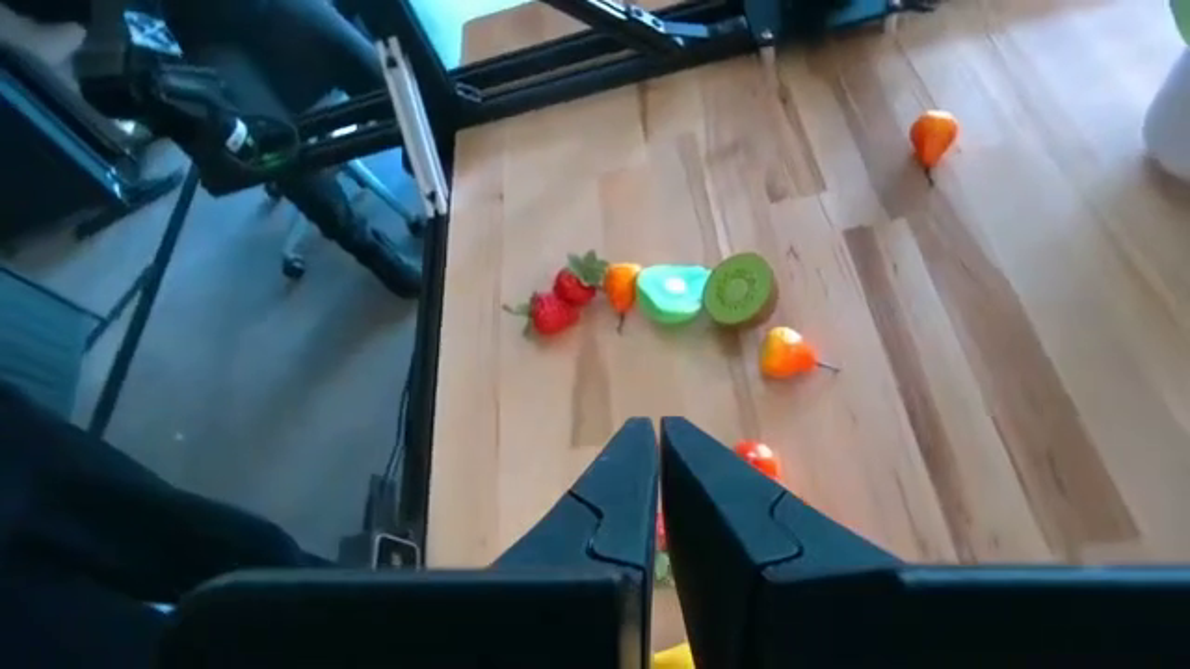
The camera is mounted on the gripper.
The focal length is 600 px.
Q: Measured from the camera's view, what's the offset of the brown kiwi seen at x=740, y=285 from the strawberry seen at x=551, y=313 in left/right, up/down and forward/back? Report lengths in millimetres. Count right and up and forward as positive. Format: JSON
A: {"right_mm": 127, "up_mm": 17, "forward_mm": -40}
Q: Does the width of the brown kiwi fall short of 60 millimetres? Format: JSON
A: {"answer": true}
